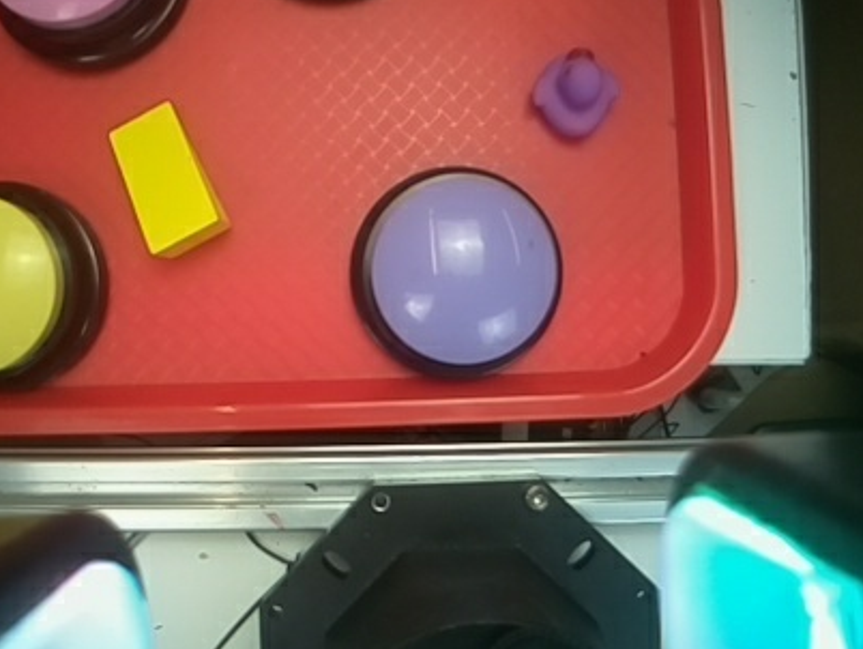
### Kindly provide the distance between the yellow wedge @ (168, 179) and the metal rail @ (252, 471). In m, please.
They're about 0.123 metres apart.

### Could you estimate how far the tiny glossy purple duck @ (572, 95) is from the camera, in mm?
Approximately 283 millimetres.

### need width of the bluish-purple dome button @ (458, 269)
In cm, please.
Approximately 7.7 centimetres.

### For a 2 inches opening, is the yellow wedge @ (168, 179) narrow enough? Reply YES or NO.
YES

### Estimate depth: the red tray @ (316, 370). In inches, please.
About 11.7 inches.

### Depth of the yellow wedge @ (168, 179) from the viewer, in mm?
Estimated at 282 millimetres.

